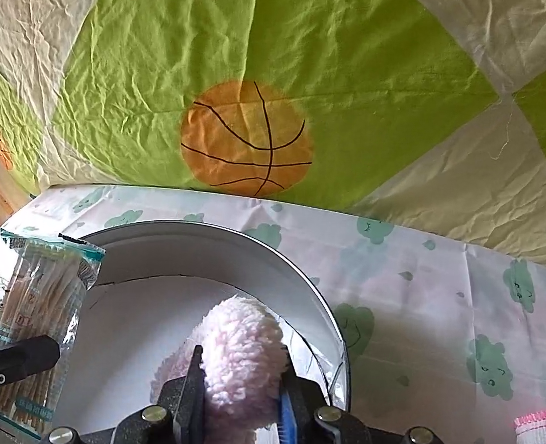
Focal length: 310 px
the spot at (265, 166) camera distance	33 cm
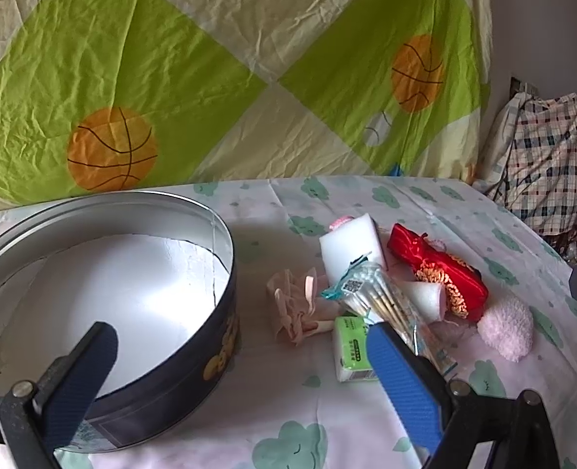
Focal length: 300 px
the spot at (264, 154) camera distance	49 cm
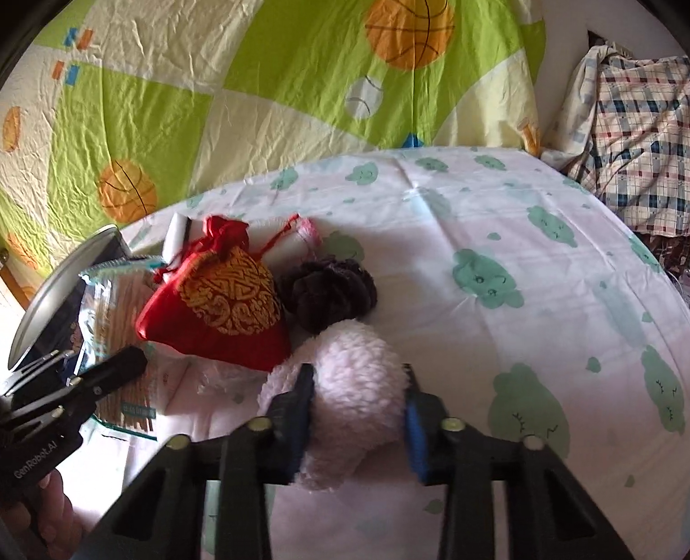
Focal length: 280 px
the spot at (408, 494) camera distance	9 cm
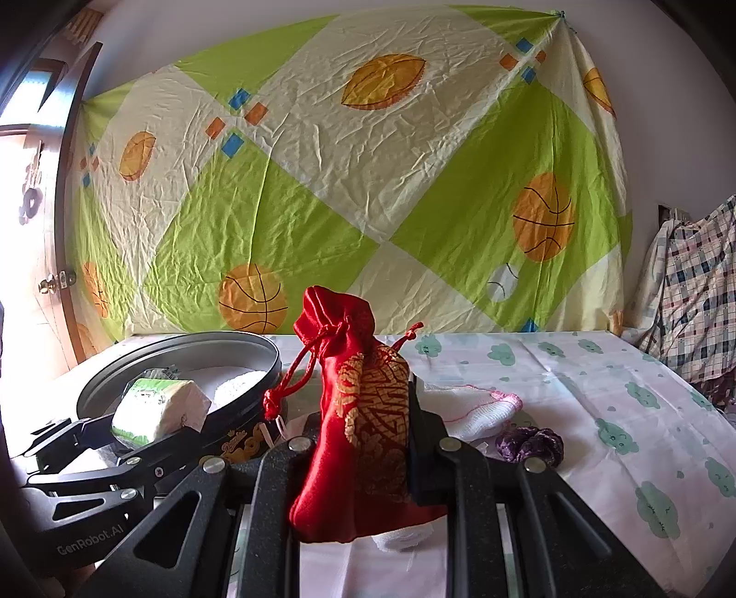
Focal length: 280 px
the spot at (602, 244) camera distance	38 cm
